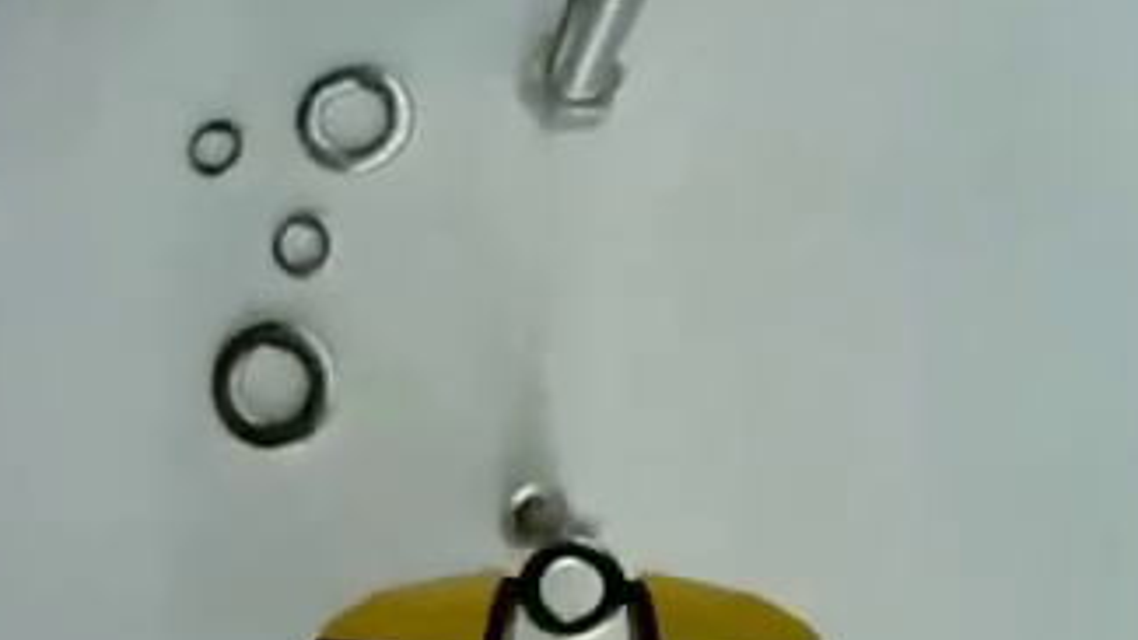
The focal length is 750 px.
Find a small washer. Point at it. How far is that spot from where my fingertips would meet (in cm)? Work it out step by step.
Where the fingertips would meet: pixel (561, 594), depth ≈ 12.5 cm
Small washer: pixel (351, 82), depth ≈ 22.6 cm
Ahead = object depth − fingertip depth = 22.6 − 12.5 = 10.1 cm
Right of the fingertips ≈ -6.3 cm
Down from the fingertips ≈ -11.6 cm
Distance = √(ahead² + right² + down²) = √(10.1² + (-6.3)² + (-11.6)²) = 16.6 cm
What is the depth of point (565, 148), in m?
0.232
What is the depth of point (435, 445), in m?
0.201
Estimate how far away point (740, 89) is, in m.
0.249
